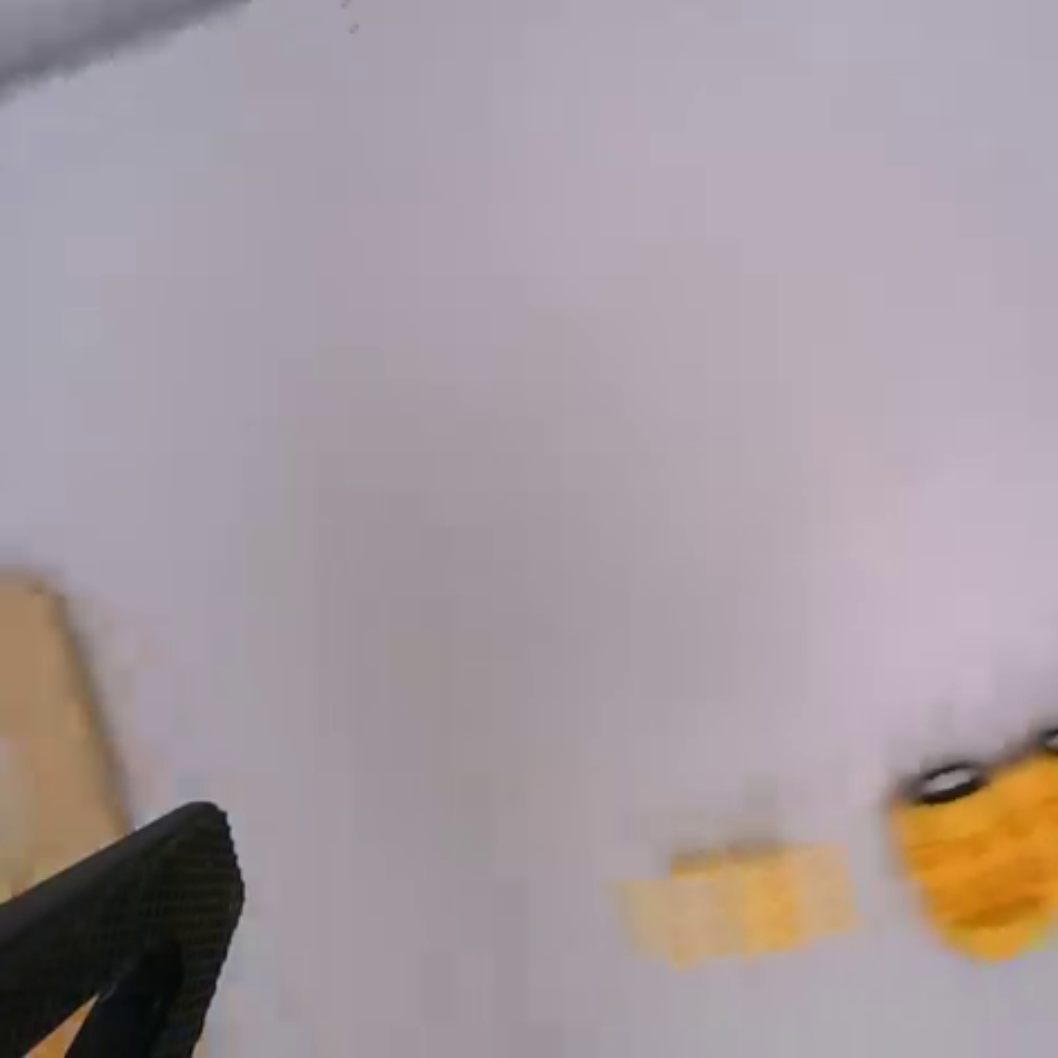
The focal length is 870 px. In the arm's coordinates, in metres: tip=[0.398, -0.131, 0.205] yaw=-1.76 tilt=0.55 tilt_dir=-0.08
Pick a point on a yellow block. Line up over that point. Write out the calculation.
Yellow block: at (742, 907)
Spot straight below the gripper: (698, 677)
Error right in the picture: about 0.016 m
Error up in the picture: about -0.087 m
Picture right, in the arm's axes = (cos(yaw), sin(yaw)) = (cos(-1.76), sin(-1.76)) = (-0.188, -0.982)
Picture up, in the arm's axes = (-sin(yaw), cos(yaw)) = (0.982, -0.188)
Move = error right * picture right + error up * picture up = 0.016 * (-0.188, -0.982) + (-0.087) * (0.982, -0.188) = (-0.088, 0.001) m
Goal = tip + move = (0.398, -0.131) + (-0.088, 0.001) = (0.310, -0.130) m
Distance to move = sqrt((-0.088)^2 + 0.001^2) = 0.088 m
Lined up already (within 0.02 m)? 0.088 >= 0.02, so no
